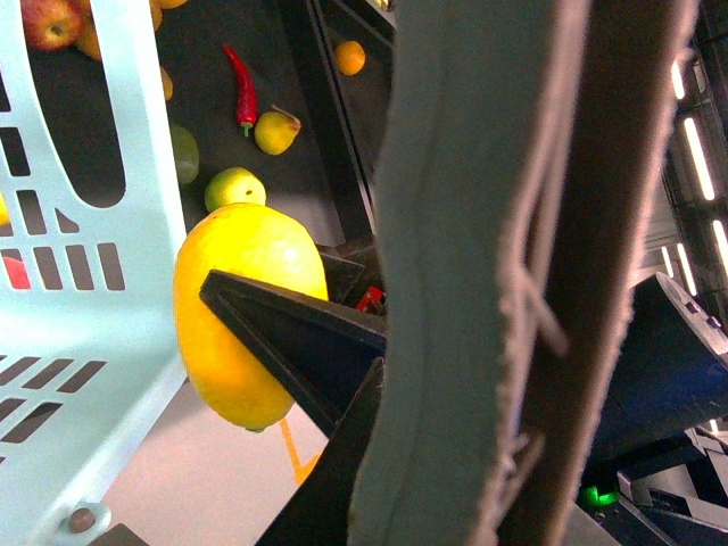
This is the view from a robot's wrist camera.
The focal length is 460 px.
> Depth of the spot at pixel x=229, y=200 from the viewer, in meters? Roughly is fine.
0.63 meters from the camera.
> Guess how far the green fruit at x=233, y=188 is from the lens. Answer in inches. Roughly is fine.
I'd estimate 25 inches.
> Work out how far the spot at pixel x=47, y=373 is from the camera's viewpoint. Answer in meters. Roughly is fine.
Roughly 0.24 meters.
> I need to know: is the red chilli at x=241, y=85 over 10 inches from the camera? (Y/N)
Y
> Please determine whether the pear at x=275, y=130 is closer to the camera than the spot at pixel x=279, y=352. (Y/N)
N
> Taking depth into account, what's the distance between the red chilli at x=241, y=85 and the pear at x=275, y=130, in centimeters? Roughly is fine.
They're about 9 centimeters apart.
